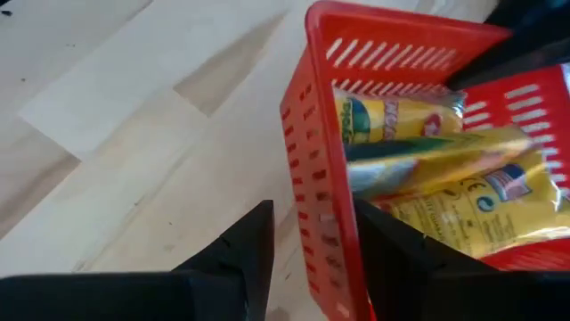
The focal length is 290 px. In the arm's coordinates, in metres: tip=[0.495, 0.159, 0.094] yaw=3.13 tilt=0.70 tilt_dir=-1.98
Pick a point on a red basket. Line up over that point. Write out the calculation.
Red basket: pixel (380, 52)
Going straight down, the gripper lands at: (318, 209)
Offset right in the picture: about 0.021 m
Offset up in the picture: about 0.062 m
Picture right, in the arm's axes = (cos(yaw), sin(yaw)) = (cos(3.13), sin(3.13)) = (-1.000, 0.012)
Picture up, in the arm's axes = (-sin(yaw), cos(yaw)) = (-0.012, -1.000)
Move = offset right * picture right + offset up * picture up = 0.021 * (-1.000, 0.012) + 0.062 * (-0.012, -1.000) = (-0.022, -0.062) m
New position = tip + move = (0.495, 0.159) + (-0.022, -0.062) = (0.473, 0.097) m
Length of the move = sqrt((-0.022)^2 + (-0.062)^2) = 0.066 m
Lined up before moving (within 0.02 m)? 0.066 >= 0.02, so no
